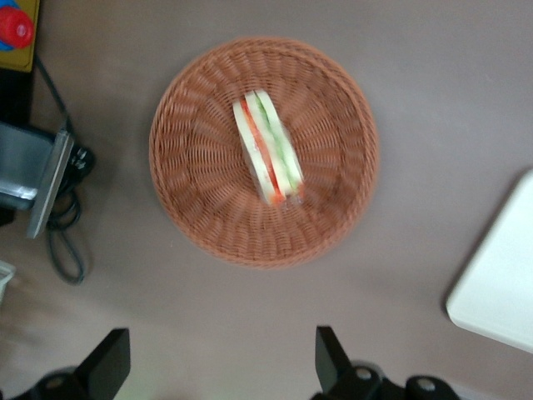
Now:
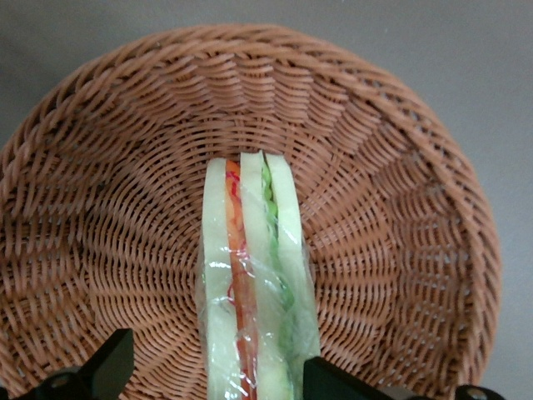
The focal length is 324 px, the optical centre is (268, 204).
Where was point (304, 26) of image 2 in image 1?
[254, 28]
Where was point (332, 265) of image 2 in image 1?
[304, 135]
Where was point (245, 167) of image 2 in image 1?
[248, 101]
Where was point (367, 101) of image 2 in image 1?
[287, 55]
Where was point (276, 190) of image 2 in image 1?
[264, 105]
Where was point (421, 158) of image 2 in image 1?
[318, 70]
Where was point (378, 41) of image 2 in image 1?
[290, 22]
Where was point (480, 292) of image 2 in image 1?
[363, 119]
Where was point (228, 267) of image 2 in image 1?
[255, 138]
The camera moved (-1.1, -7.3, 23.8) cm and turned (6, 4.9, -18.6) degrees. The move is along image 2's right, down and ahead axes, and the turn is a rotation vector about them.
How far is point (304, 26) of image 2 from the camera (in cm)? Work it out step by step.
Same point in image 1: (254, 28)
Lens distortion: small
Without the rotation = (254, 28) rotated by (-6, -4.9, 18.6) degrees = (277, 69)
Disparity in y = 69 - 26 = 43 px
Pixels from centre = 69 - 204 = -135 px
Depth = (focal length * move down - pixels from centre * move ahead) / disparity = (324 * (-7.3) - (-135) * 23.8) / 43 = (-2365.2 - (-3213)) / 43 = 847.8 / 43 = 19.7 cm
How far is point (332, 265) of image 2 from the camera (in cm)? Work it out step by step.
Same point in image 1: (304, 135)
Lens distortion: small
Without the rotation = (304, 135) rotated by (-6, -4.9, 18.6) degrees = (291, 180)
Disparity in y = 180 - 265 = -85 px
Pixels from centre = 180 - 204 = -24 px
Depth = (focal length * move down - pixels from centre * move ahead) / disparity = (324 * (-7.3) - (-24) * 23.8) / (-85) = (-2365.2 - (-571.2)) / (-85) = -1794 / (-85) = 21.1 cm
